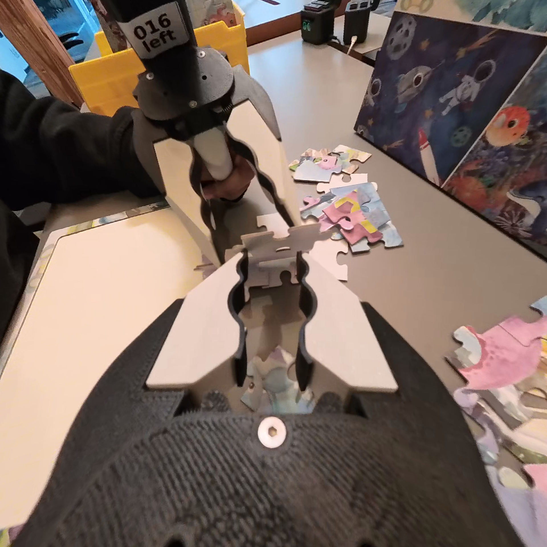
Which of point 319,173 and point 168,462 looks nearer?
point 168,462

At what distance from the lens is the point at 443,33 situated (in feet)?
0.664

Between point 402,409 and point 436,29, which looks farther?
point 436,29

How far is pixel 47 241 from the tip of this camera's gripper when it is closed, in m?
0.324

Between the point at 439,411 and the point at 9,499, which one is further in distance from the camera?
the point at 9,499

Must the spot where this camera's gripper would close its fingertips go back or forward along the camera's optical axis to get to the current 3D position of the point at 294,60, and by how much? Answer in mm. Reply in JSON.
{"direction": "forward", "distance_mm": 341}

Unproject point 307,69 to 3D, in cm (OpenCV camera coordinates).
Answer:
(6.8, -41.0, 46.0)

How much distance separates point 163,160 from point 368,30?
66.2cm

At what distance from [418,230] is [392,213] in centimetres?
3.0

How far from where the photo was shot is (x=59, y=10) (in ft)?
12.578

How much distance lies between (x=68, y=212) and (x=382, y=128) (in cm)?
43.3

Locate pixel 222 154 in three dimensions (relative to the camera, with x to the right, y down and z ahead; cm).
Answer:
(-4.4, -10.2, 19.6)

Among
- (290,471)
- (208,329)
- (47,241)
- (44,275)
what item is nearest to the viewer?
(290,471)

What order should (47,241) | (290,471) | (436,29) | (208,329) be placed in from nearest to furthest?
1. (290,471)
2. (208,329)
3. (436,29)
4. (47,241)

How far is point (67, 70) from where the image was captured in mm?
1309

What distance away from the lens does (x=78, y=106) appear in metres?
1.438

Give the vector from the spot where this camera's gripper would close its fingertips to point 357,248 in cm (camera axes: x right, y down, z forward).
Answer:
(7.8, -0.9, 6.2)

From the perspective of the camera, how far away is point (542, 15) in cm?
15.4

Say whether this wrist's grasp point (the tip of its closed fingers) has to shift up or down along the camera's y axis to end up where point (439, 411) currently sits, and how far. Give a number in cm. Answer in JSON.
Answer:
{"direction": "down", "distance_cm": 4.9}

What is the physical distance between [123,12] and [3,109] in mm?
269

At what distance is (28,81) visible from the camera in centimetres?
379.6

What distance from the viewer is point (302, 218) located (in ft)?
0.811

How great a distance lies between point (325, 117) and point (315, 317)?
37.4cm

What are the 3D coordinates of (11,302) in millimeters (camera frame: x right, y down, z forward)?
(-266, 29, 233)

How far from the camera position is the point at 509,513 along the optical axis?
11.6 centimetres

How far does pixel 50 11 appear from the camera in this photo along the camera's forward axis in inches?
148.81

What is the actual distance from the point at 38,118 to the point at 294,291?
37.5cm
